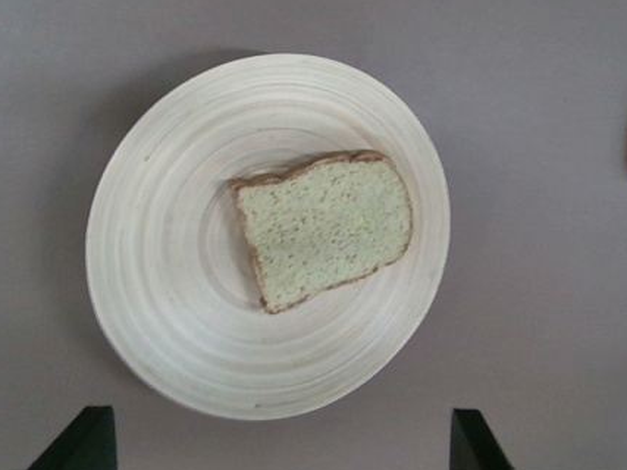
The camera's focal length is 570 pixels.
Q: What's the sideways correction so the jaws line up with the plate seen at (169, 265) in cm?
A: Close to 11.1 cm left.
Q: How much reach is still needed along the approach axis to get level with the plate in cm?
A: Estimated 29.8 cm.
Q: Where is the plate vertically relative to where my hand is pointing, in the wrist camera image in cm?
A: 0.5 cm up in the wrist view.
